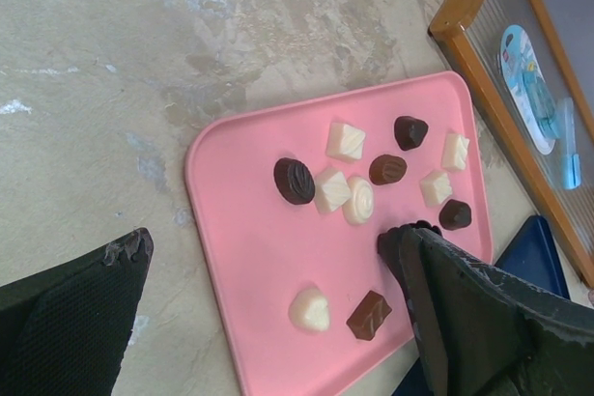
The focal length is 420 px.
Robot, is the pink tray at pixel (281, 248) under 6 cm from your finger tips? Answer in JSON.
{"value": false}
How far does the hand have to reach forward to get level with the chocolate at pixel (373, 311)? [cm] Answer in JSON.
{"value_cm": 5.7}
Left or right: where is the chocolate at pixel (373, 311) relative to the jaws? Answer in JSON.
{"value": "right"}
